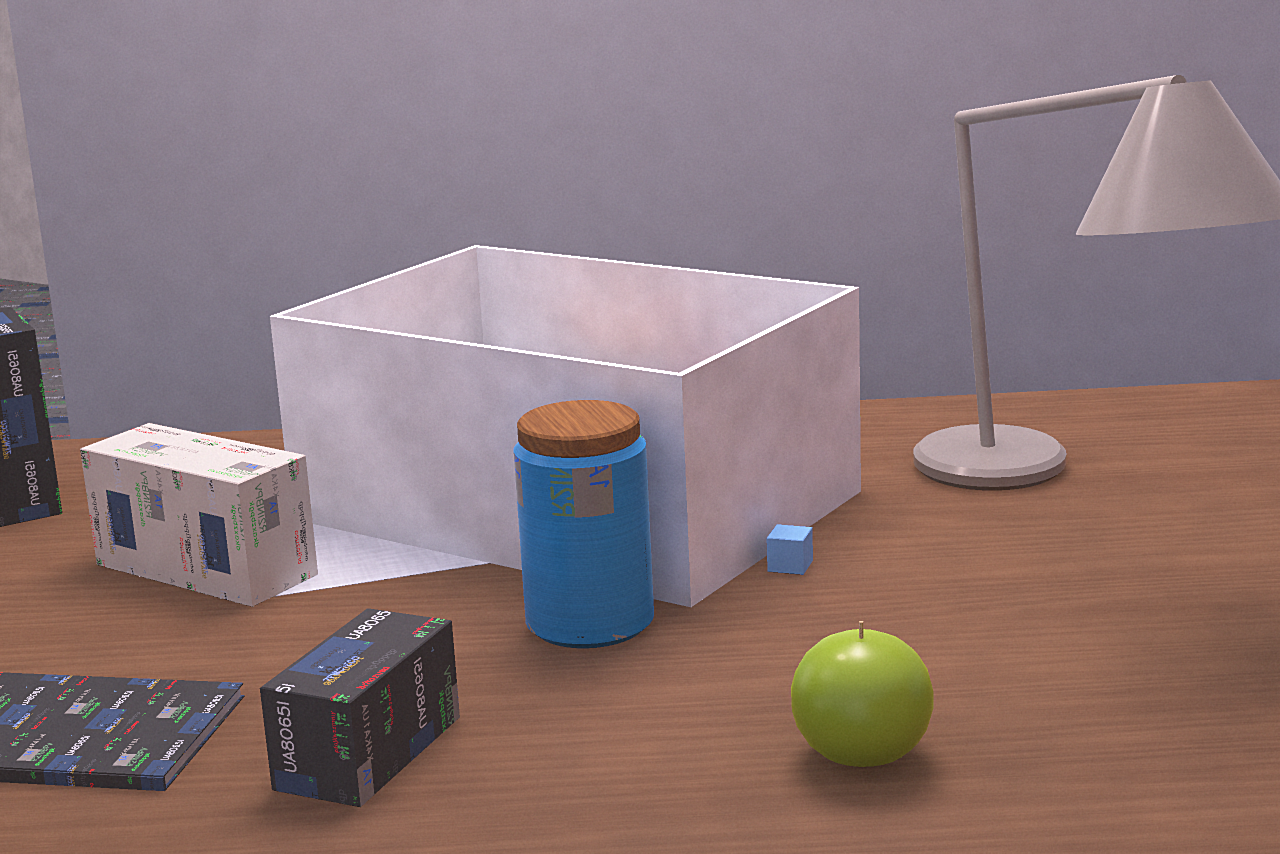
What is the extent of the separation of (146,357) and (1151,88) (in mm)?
1160

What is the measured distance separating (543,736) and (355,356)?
0.406 m

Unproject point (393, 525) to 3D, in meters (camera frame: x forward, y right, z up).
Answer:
(1.489, -0.191, -0.076)

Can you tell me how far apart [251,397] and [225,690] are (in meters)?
0.830

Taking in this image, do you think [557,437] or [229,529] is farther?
[229,529]

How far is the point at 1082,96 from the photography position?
1.349 metres

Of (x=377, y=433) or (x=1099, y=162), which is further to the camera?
(x=1099, y=162)

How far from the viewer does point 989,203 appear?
6.484 feet

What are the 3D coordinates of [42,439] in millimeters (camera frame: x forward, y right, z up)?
(1564, -487, -10)

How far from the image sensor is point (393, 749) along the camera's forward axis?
112.9 centimetres

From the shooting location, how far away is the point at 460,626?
1.336m

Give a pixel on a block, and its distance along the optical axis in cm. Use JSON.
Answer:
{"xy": [789, 549], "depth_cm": 139.2}

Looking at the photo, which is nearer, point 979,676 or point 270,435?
point 979,676

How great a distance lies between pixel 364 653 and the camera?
3.742 ft

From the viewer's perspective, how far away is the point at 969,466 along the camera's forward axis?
154.5 cm

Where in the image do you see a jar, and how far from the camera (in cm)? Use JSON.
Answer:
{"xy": [584, 523], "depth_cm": 125.8}

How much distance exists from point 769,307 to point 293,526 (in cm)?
41.9

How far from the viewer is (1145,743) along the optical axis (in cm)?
113.1

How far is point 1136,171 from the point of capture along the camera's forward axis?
3.972 feet
